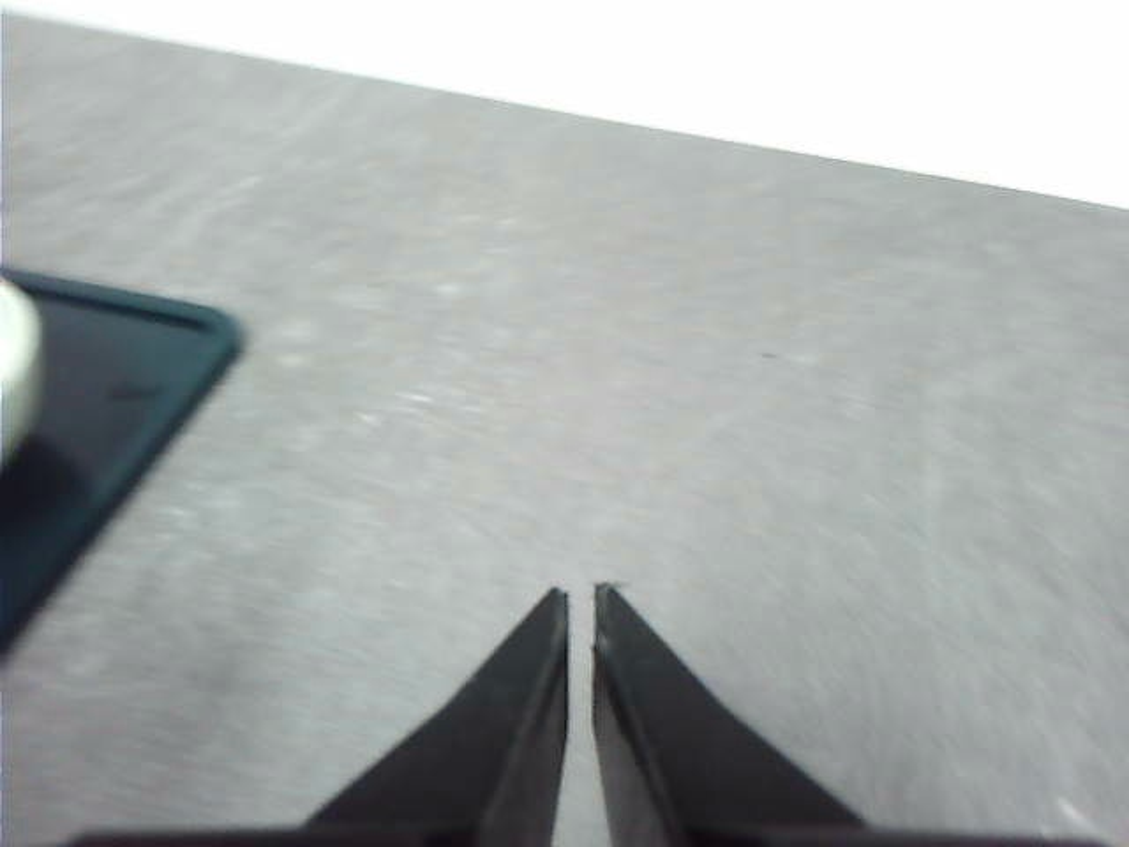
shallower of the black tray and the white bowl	the white bowl
